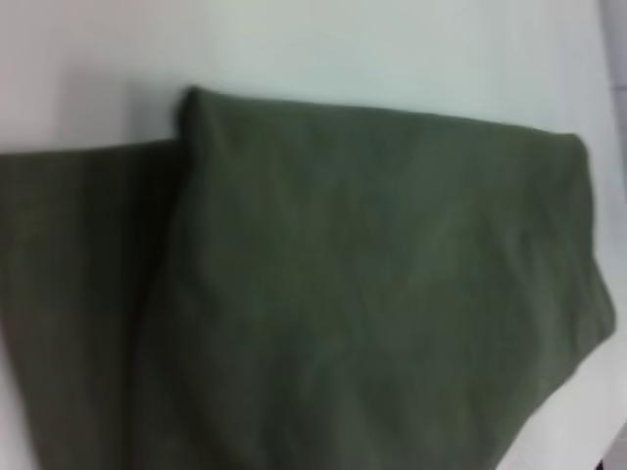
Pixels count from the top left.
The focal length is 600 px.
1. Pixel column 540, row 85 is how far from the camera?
21.9 in
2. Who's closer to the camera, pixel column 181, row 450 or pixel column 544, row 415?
pixel column 181, row 450
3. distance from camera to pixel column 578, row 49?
26.9 in
